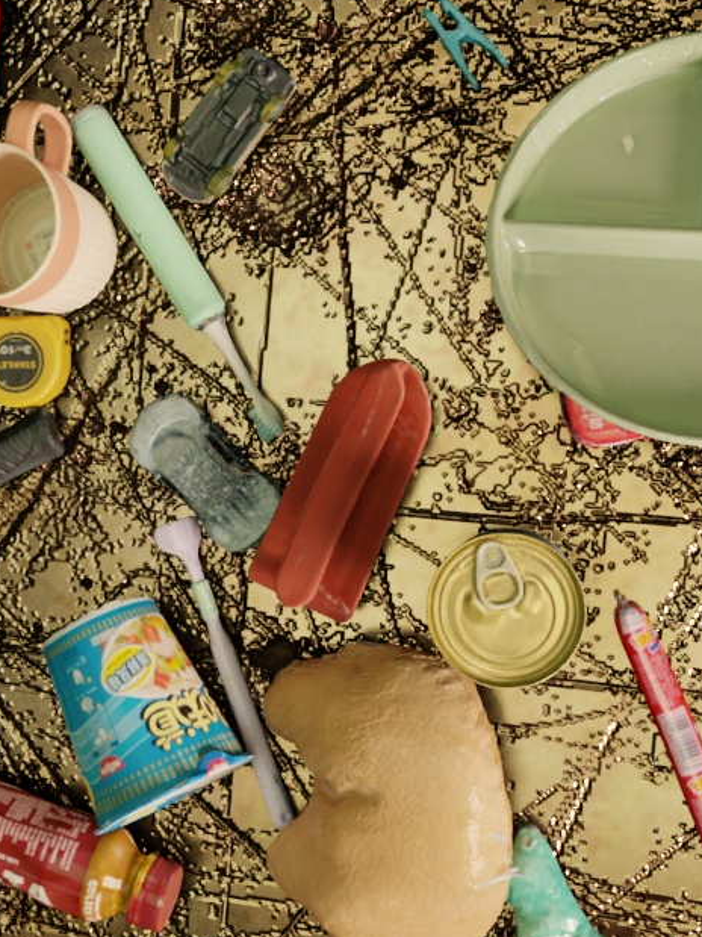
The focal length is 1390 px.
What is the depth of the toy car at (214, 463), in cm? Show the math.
Edges: (142, 409), (264, 533)
True span across the view ≈ 10.0 cm
Span in pixels = √((264 − 142)² + (533 − 409)²) = 174 px
Depth = focal length × true span / span in pixels = 1390 × 10.0 / 174 = 79.9 cm
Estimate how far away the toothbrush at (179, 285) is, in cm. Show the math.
Edges: (81, 111), (279, 432)
True span across the view ≈ 21.9 cm
Span in pixels = √((279 − 81)² + (432 − 111)²) = 377 px
Depth = focal length × true span / span in pixels = 1390 × 21.9 / 377 = 80.7 cm
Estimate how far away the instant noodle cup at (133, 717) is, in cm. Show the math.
Edges: (85, 615), (178, 801)
True span across the view ≈ 11.7 cm
Span in pixels = √((178 − 85)² + (801 − 615)²) = 208 px
Depth = focal length × true span / span in pixels = 1390 × 11.7 / 208 = 78.2 cm
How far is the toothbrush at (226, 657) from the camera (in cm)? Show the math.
Edges: (172, 522), (294, 818)
True span across the view ≈ 18.5 cm
Span in pixels = √((294 − 172)² + (818 − 522)²) = 320 px
Depth = focal length × true span / span in pixels = 1390 × 18.5 / 320 = 80.4 cm
